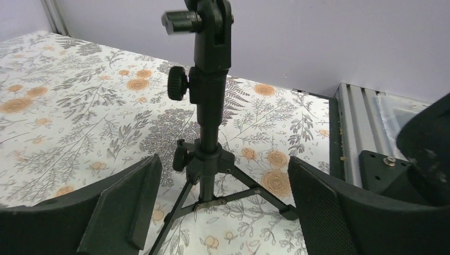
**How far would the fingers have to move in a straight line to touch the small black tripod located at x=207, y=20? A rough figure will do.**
3 in

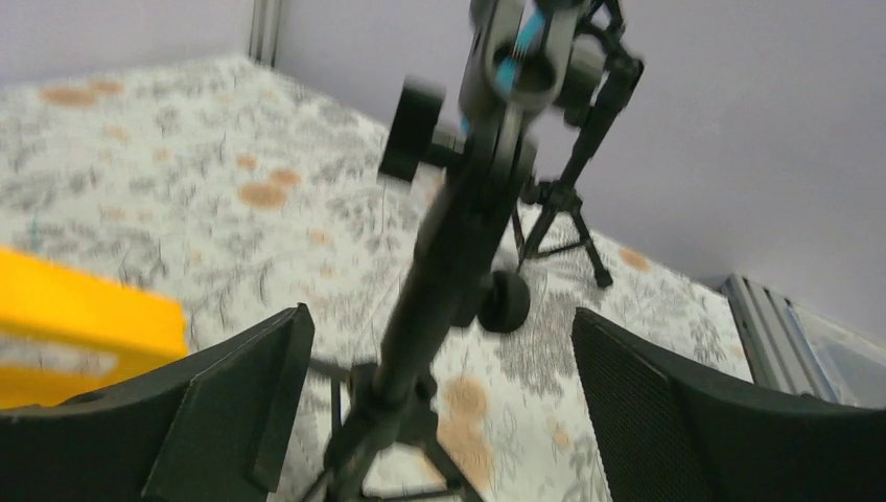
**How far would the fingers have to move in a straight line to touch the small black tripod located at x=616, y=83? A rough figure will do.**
10 in

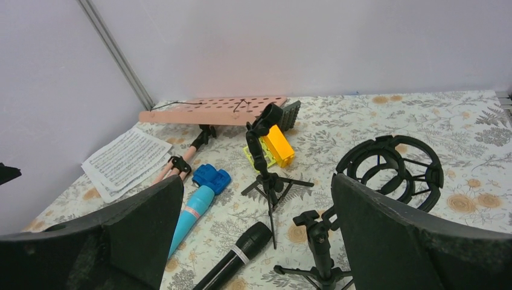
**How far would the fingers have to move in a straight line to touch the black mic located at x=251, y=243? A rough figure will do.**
13 in

